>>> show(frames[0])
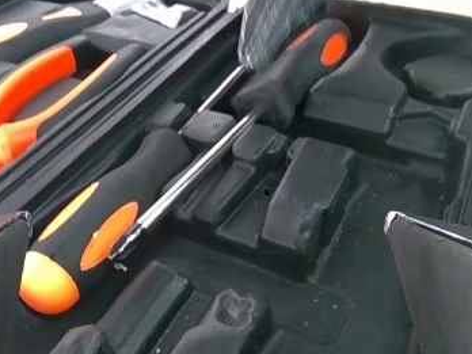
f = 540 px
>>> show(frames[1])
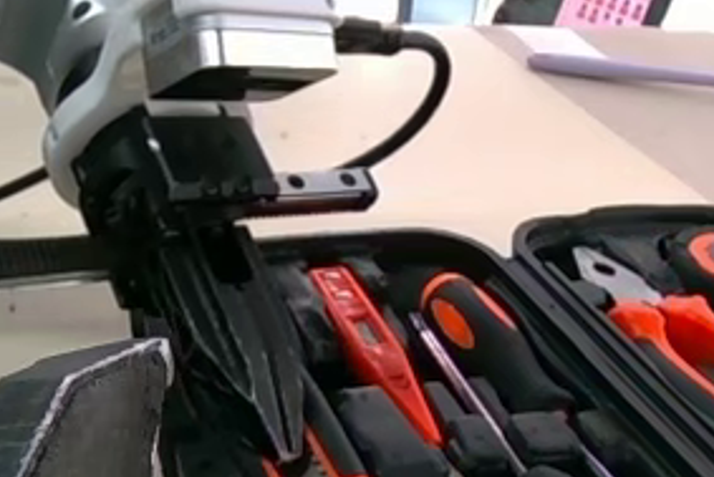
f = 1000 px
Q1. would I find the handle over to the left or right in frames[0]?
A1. Left

